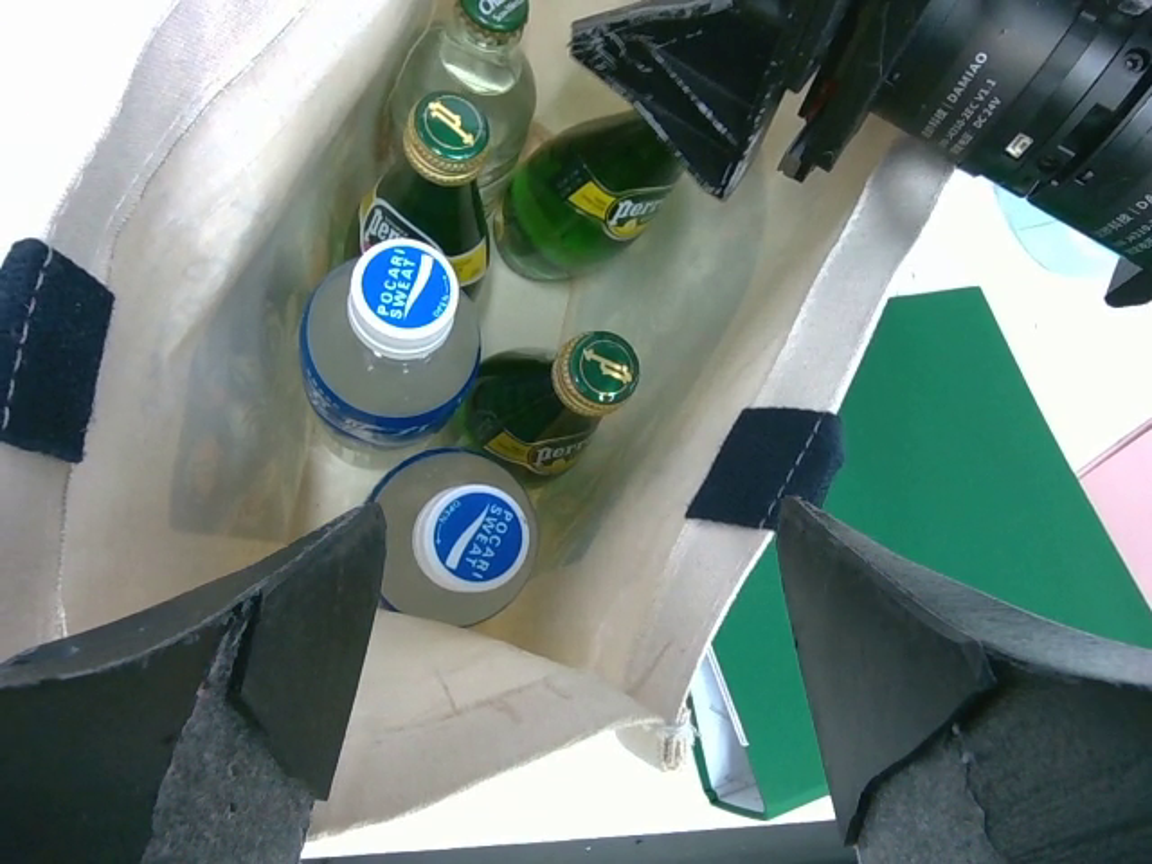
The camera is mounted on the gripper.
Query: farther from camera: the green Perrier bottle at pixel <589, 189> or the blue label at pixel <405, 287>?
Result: green Perrier bottle
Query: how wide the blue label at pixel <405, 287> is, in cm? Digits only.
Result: 2.4
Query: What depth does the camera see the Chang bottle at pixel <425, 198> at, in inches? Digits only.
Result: 10.1
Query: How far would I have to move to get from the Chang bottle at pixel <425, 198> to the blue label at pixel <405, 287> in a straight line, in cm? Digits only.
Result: 7.5
